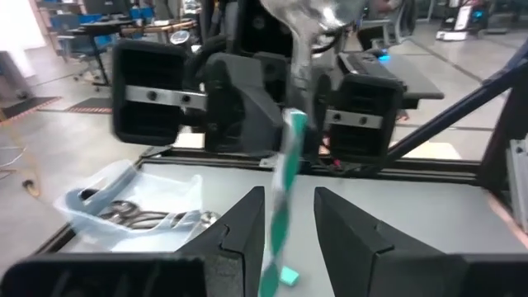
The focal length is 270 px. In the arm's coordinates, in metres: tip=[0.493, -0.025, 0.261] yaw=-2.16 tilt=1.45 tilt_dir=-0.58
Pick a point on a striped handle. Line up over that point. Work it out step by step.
Striped handle: at (286, 167)
Where the gripper would land: (291, 197)
Offset right in the picture ~ -0.002 m
Offset up in the picture ~ 0.000 m
Picture right, in the arm's axes = (cos(yaw), sin(yaw)) = (cos(-2.16), sin(-2.16)) = (-0.556, -0.831)
Picture up, in the arm's axes = (-sin(yaw), cos(yaw)) = (0.831, -0.556)
Move = offset right * picture right + offset up * picture up = -0.002 * (-0.556, -0.831) + 0.000 * (0.831, -0.556) = (0.001, 0.002) m
Target = tip + move = (0.493, -0.025) + (0.001, 0.002) = (0.494, -0.023) m
Length of the move = sqrt(0.001**2 + 0.002**2) = 0.002 m
Already lined up (within 0.02 m)? 0.002 < 0.02, so yes
